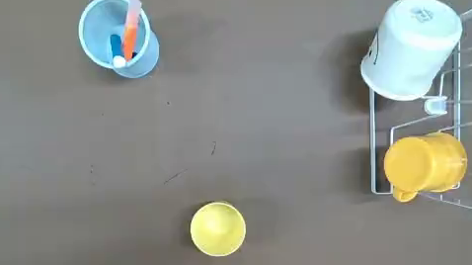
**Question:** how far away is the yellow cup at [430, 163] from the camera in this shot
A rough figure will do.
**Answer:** 17 inches or so.

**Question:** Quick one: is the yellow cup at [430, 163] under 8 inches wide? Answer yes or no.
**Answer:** yes

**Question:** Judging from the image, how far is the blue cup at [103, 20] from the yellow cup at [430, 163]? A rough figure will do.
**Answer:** Straight line: 18 inches.

